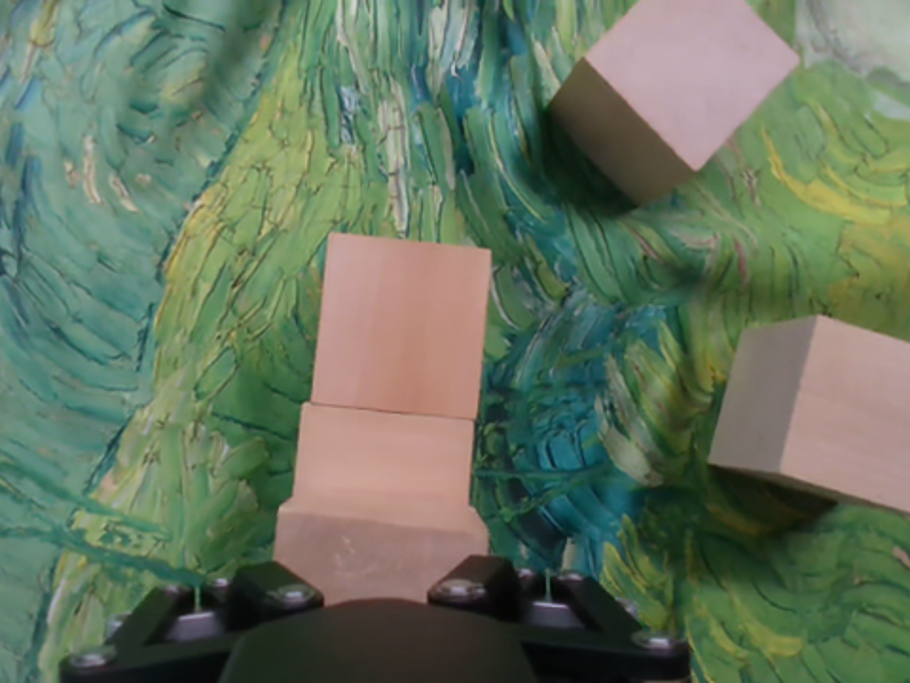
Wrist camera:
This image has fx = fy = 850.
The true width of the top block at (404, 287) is 5.7 cm.
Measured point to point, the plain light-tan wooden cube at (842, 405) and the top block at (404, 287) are 16.1 cm apart.
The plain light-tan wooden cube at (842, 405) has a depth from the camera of 30.5 cm.
